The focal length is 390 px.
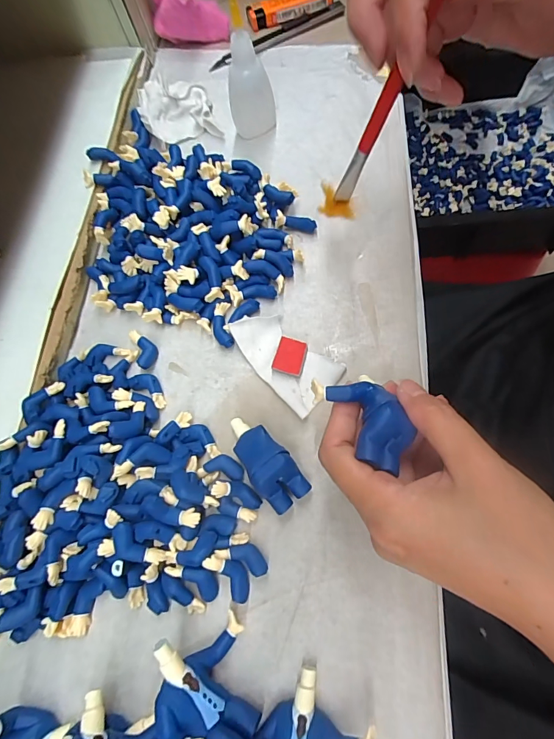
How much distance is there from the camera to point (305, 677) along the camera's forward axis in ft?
0.589

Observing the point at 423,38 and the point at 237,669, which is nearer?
the point at 423,38

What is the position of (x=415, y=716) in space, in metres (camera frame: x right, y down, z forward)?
(0.064, 0.158, 0.174)

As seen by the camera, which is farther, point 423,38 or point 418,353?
point 418,353

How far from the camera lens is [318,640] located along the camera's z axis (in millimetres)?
189

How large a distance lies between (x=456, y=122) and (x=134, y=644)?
0.750 meters

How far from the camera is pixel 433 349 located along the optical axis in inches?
13.78

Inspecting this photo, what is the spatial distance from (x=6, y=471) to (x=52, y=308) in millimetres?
100

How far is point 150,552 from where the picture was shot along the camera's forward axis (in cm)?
19.9

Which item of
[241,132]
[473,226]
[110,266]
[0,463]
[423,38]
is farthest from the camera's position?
[473,226]

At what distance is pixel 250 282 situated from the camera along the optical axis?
26.0 centimetres

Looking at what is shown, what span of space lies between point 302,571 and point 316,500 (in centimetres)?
3.6

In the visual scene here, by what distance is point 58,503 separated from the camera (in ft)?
0.684

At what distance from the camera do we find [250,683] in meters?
0.188

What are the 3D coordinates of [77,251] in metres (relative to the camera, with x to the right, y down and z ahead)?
(-0.133, -0.080, 0.275)

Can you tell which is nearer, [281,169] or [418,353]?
[418,353]

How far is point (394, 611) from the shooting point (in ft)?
0.616

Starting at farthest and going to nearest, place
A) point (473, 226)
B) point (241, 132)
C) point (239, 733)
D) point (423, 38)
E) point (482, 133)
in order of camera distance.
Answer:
point (482, 133), point (473, 226), point (241, 132), point (239, 733), point (423, 38)

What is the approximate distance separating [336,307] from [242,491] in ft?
0.417

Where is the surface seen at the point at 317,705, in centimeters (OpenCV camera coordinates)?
(1.9, 15.4, 17.9)

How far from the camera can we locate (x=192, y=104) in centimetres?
32.4

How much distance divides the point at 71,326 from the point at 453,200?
521 millimetres

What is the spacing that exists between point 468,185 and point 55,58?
1.653ft
